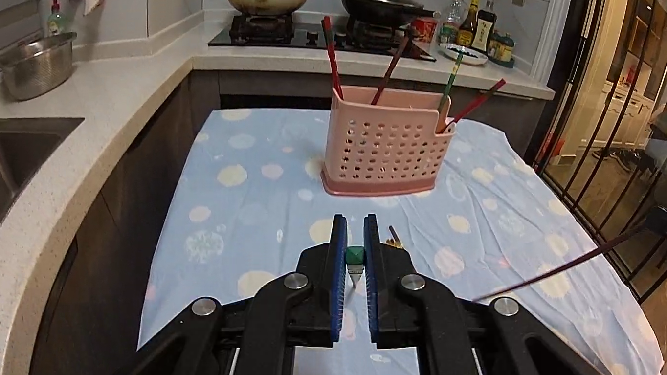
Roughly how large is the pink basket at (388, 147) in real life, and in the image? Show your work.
Real size ≈ 15.8 cm
Opposite edges: (384, 195), (393, 89)
Size in pixels = √((393 - 384)² + (195 - 89)²) = 106 px
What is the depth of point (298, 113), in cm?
60.6
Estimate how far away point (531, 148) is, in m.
1.19
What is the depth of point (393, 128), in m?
0.39
